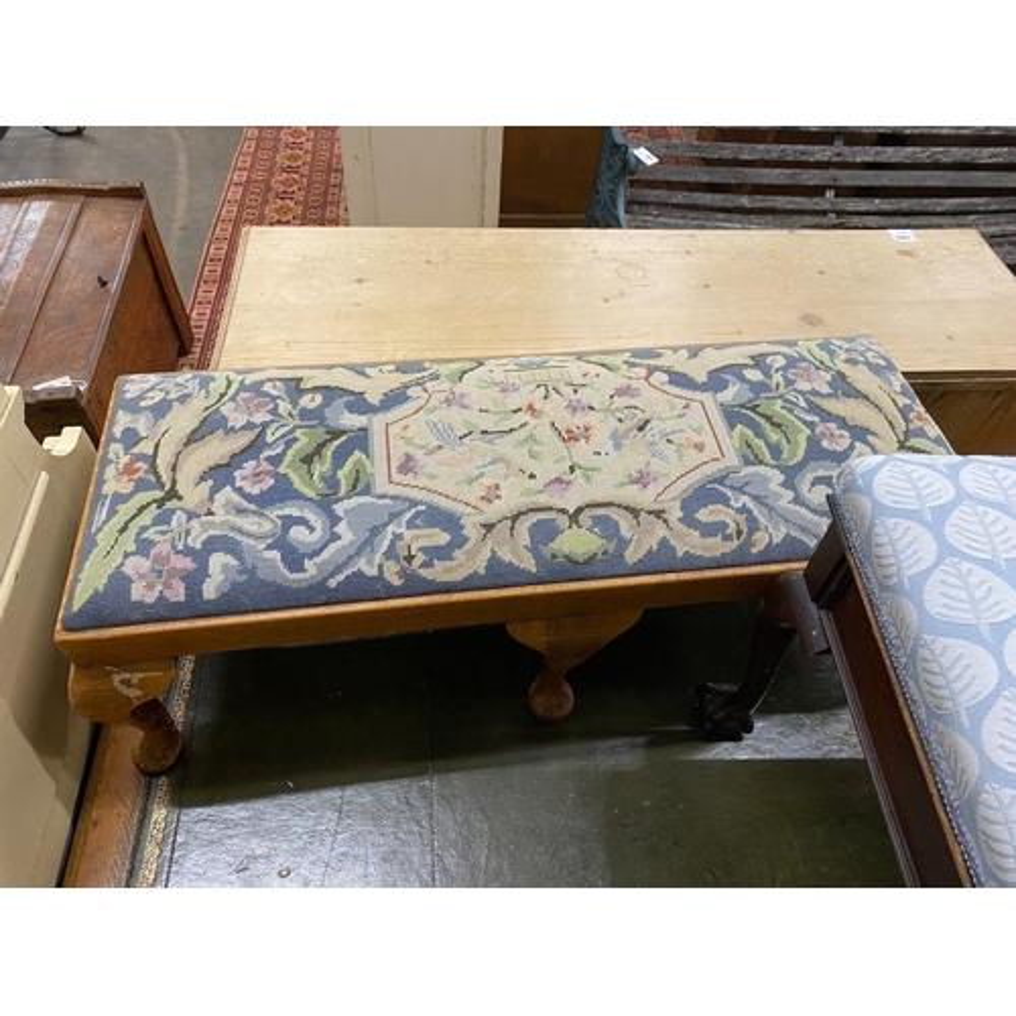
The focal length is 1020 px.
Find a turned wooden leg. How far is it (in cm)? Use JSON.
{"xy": [760, 659], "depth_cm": 118.4}
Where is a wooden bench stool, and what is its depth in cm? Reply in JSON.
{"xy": [466, 509], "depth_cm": 108.3}
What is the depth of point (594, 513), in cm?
109.2
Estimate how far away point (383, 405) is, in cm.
118.5
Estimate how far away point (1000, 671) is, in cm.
85.2
